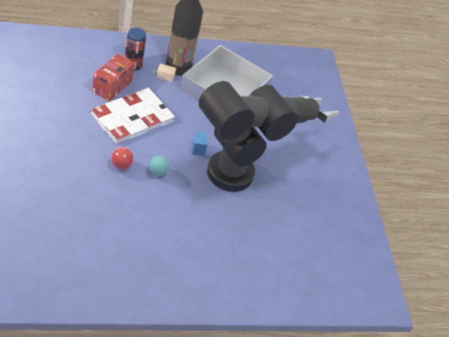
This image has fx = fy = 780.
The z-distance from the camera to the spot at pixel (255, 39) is 13.9ft.
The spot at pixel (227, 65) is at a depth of 8.5ft.
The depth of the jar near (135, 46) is 8.0ft.
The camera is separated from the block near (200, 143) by 7.5ft.
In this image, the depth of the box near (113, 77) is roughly 7.7ft.
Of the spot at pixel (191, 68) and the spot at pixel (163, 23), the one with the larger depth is the spot at pixel (163, 23).
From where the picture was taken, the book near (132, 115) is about 7.7ft away.
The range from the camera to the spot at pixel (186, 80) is 8.0ft.
